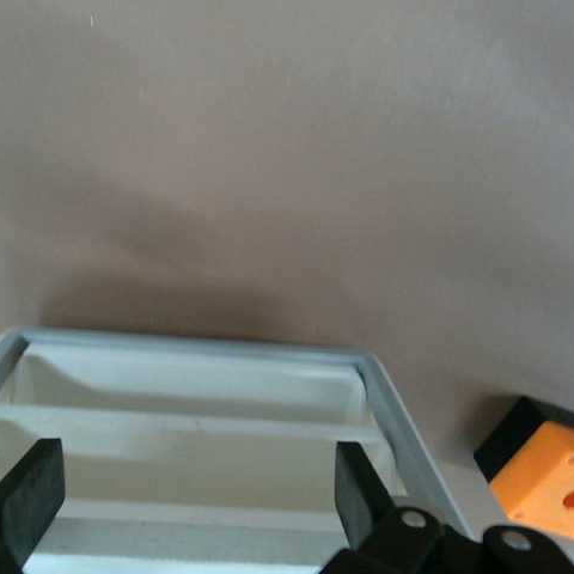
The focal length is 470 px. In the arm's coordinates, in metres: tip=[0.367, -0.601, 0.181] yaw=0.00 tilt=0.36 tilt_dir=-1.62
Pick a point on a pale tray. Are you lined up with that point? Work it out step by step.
Pale tray: at (202, 395)
Spot straight below the gripper: (218, 265)
Gap right in the image ~ -0.014 m
Gap up in the image ~ -0.098 m
Image right, in the arm's axes = (cos(yaw), sin(yaw)) = (cos(0.00), sin(0.00)) = (1.000, 0.000)
Image up, in the arm's axes = (-sin(yaw), cos(yaw)) = (0.000, 1.000)
Move = gap right * image right + gap up * image up = -0.014 * (1.000, 0.000) + (-0.098) * (0.000, 1.000) = (-0.014, -0.098) m
Goal = tip + move = (0.367, -0.601) + (-0.014, -0.098) = (0.353, -0.699) m
Distance to move = sqrt((-0.014)**2 + (-0.098)**2) = 0.099 m
Lined up (within 0.02 m)? 0.099 >= 0.02, so no
